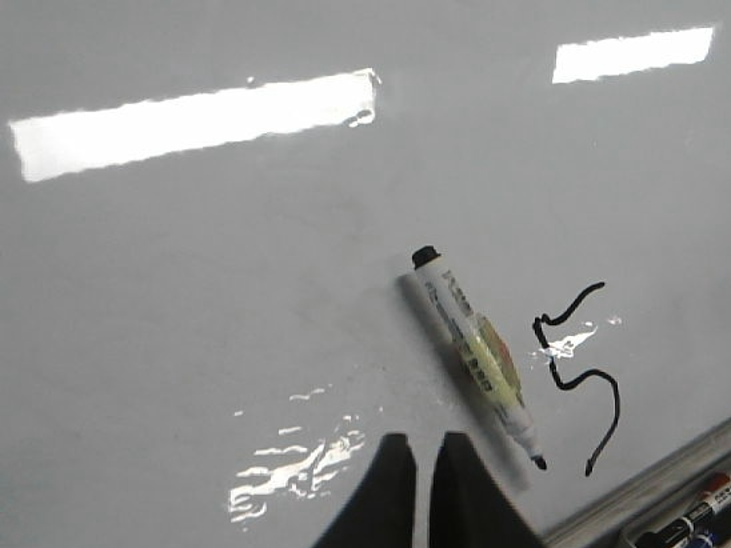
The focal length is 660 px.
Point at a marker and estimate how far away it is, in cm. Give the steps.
Pixel: (484, 352)
Endpoints: (424, 246), (545, 460)
Span in pixels = √((545 - 424)² + (460 - 246)²) = 246 px
True span ≈ 12.4 cm
Distance = focal length · true span / span in pixels = 660 · 12.4 / 246 = 33.3 cm
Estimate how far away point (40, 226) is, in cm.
26.2
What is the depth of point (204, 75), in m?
0.31
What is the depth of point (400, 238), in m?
0.34
